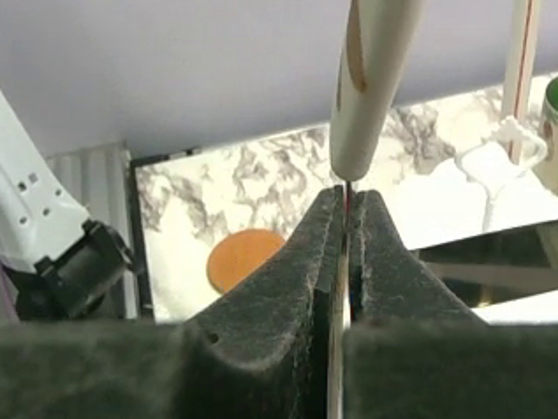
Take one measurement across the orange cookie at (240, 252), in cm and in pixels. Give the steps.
Physical size: about 8.1 cm
Edge pixels: (209, 279), (268, 230)
Apparent size = sqrt((268 - 209)^2 + (279 - 230)^2) = 77 px
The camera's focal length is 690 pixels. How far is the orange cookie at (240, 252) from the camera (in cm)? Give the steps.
Distance from the camera = focal length * physical size / apparent size = 690 * 8.1 / 77 = 72.6 cm
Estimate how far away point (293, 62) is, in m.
0.90
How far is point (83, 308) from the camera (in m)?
0.58
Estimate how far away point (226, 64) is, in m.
0.86
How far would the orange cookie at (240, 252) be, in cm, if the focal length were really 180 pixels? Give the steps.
Distance from the camera = focal length * physical size / apparent size = 180 * 8.1 / 77 = 18.9 cm
